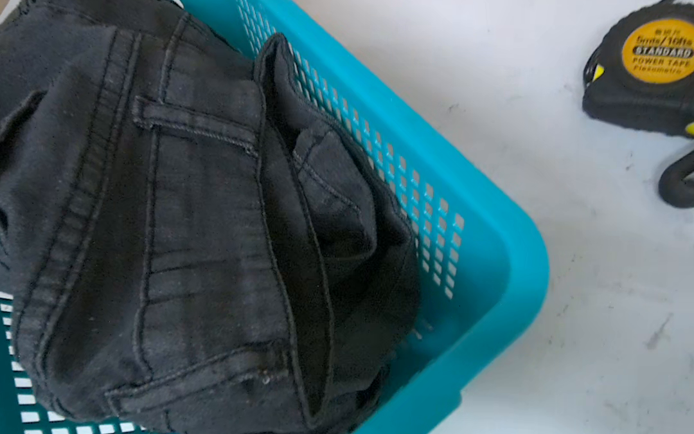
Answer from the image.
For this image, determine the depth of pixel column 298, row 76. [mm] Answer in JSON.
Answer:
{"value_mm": 281}
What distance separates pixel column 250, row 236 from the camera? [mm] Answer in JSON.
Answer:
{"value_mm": 202}
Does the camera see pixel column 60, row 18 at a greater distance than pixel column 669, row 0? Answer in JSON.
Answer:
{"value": false}
